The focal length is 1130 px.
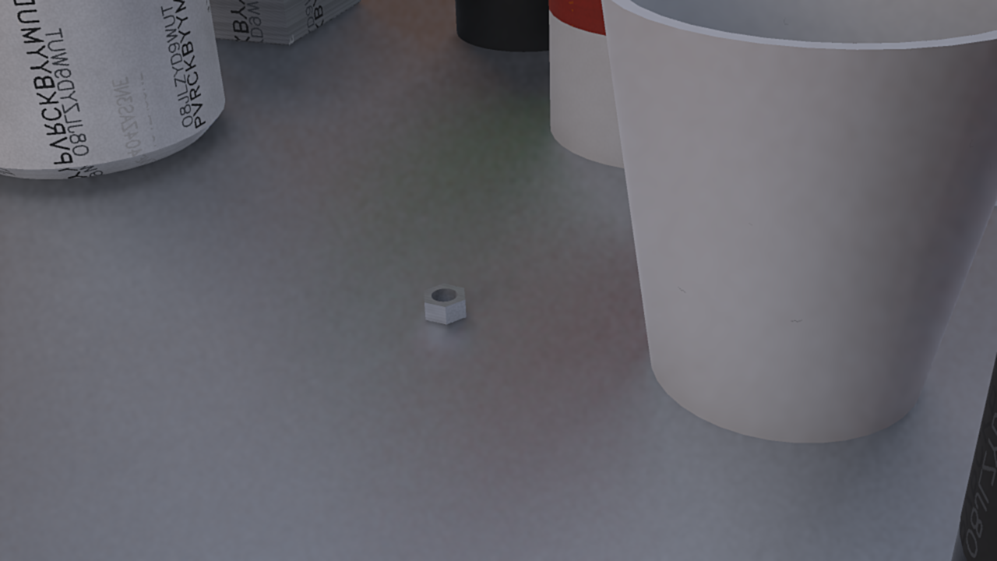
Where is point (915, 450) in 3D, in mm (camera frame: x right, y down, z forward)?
(81, 33, 219)

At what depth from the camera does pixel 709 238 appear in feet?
0.66

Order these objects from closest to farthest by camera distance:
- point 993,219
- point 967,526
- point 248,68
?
1. point 967,526
2. point 993,219
3. point 248,68

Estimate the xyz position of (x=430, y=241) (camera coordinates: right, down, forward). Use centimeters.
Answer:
(-1.8, -1.1, 30.3)

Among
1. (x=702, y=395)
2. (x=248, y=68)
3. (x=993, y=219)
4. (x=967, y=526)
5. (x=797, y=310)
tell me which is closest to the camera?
(x=967, y=526)

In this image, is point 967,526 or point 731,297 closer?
point 967,526

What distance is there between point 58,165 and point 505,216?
13.7 centimetres

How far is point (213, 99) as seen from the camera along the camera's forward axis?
36.7cm

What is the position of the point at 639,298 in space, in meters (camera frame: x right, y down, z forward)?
(0.034, 0.004, 0.273)

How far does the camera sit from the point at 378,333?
26.3 cm

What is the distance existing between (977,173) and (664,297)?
0.202ft

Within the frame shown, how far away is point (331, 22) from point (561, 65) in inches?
6.70

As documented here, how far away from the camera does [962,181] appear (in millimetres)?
190

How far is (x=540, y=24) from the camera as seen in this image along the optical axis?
0.43 metres

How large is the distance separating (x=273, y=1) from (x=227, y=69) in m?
0.04

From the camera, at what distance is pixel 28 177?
34.6 cm

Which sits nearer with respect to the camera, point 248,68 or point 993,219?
point 993,219

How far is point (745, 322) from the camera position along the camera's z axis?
20.8cm

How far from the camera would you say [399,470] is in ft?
0.72

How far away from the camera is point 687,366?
0.23 m

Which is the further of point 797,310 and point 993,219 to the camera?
point 993,219

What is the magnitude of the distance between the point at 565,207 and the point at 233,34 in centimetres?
20.7
